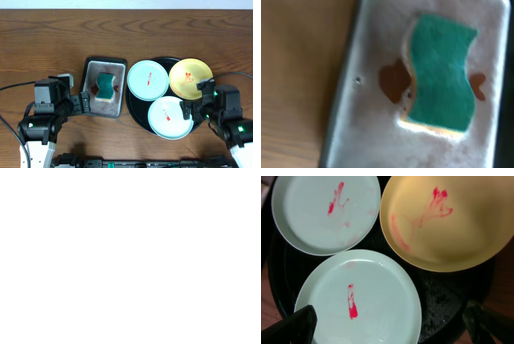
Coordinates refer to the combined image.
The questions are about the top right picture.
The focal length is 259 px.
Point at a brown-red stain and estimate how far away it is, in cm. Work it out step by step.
Position in the image: (391, 82)
Opposite edges: (386, 65), (402, 94)
Span in the image = √((402 - 386)² + (94 - 65)²) = 33 px
Actual span ≈ 3.4 cm
Distance from the camera = focal length · actual span / span in the image = 259 · 3.4 / 33 = 26.7 cm
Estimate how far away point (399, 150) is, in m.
0.264
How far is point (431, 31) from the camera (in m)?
0.264
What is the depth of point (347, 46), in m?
0.264
